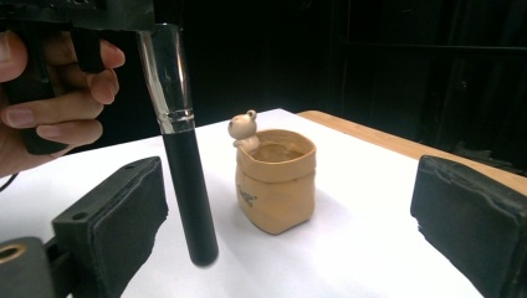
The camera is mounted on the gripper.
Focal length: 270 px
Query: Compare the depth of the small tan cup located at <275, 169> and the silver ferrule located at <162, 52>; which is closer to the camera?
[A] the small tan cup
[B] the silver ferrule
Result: [B]
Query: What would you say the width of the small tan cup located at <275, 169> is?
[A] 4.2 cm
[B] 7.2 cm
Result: [B]
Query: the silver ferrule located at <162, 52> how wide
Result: 2.0 cm
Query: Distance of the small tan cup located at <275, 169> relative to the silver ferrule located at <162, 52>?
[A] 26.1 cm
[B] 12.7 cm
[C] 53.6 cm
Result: [B]
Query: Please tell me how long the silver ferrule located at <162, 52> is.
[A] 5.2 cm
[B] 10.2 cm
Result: [A]
